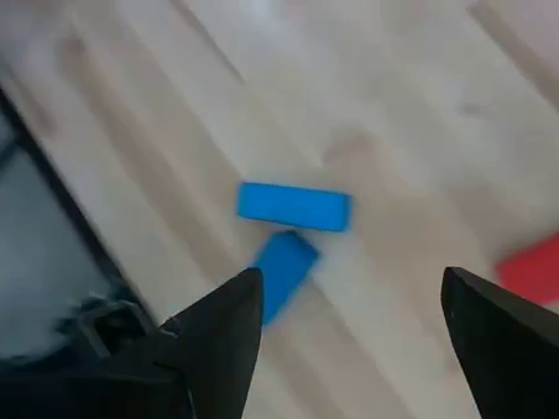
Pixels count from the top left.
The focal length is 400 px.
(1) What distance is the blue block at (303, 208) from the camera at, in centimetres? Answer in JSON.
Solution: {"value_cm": 26.1}
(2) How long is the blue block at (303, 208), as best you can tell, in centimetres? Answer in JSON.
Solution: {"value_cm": 7.8}
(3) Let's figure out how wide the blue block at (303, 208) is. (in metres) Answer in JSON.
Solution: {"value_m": 0.023}
